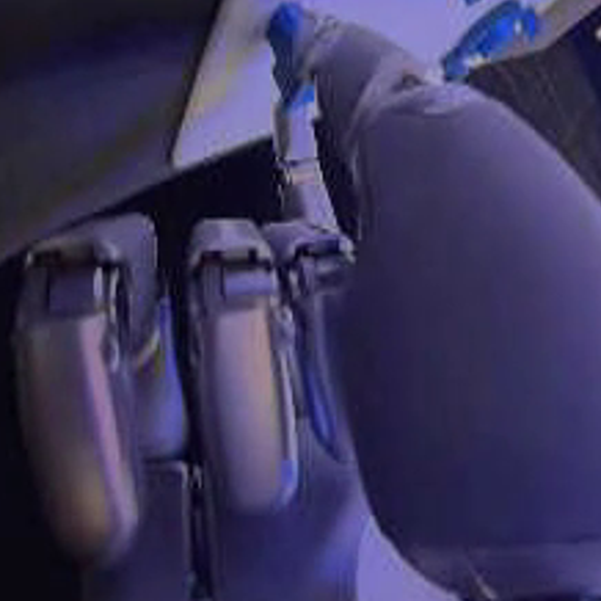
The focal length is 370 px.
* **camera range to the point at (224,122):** 17.0 centimetres
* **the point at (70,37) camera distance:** 8.5 centimetres
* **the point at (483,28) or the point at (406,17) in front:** the point at (406,17)
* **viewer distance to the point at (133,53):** 10.5 centimetres
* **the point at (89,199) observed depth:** 17.5 centimetres
